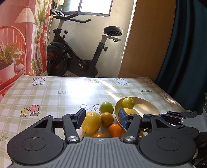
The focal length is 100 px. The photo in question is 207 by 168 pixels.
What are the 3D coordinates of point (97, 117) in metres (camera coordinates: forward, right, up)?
(0.237, -0.011, -0.075)

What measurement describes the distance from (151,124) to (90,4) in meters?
1.612

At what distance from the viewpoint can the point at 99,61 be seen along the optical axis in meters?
1.416

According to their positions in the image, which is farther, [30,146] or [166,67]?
[166,67]

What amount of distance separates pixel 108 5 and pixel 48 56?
112.3 cm

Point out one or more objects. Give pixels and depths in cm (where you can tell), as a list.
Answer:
- lowest orange (99, 135)
- lemon (92, 122): 22.4 cm

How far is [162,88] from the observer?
0.661 m

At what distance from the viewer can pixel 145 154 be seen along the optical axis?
4.2cm

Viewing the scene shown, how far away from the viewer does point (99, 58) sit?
1.375 m

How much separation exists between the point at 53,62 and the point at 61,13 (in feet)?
2.165

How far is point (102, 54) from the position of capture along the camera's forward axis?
1.372m

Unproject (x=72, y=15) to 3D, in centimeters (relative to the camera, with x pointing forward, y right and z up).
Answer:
(65.7, -26.2, 63.8)

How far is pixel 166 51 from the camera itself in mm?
564

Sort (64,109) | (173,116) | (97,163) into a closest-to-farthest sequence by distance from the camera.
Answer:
(97,163) < (173,116) < (64,109)

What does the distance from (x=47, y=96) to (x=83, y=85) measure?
6.85 inches

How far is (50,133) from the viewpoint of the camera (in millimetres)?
61

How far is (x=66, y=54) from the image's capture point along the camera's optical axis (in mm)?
1069

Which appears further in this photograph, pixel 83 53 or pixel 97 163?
pixel 83 53
